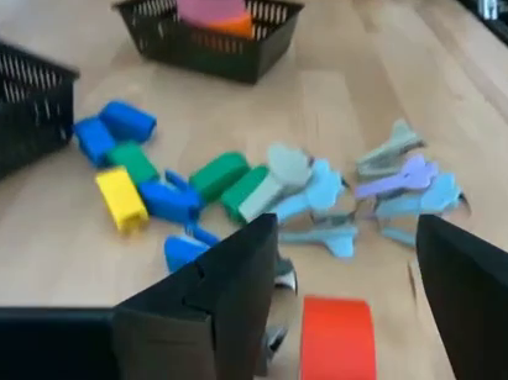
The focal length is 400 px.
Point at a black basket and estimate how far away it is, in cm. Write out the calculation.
Pixel: (186, 46)
Endpoints: (122, 16), (289, 45)
Apparent size = √((289 - 122)² + (45 - 16)²) = 169 px
Physical size ≈ 16.0 cm
Depth = focal length × physical size / apparent size = 400 × 16.0 / 169 = 37.9 cm
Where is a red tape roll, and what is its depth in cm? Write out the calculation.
Pixel: (336, 349)
Endpoints: (302, 338), (373, 338)
Apparent size = 373 - 302 = 71 px
Physical size ≈ 2.5 cm
Depth = focal length × physical size / apparent size = 400 × 2.5 / 71 = 14.1 cm
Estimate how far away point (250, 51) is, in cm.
35.2
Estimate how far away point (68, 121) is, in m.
0.283
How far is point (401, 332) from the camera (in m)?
0.206
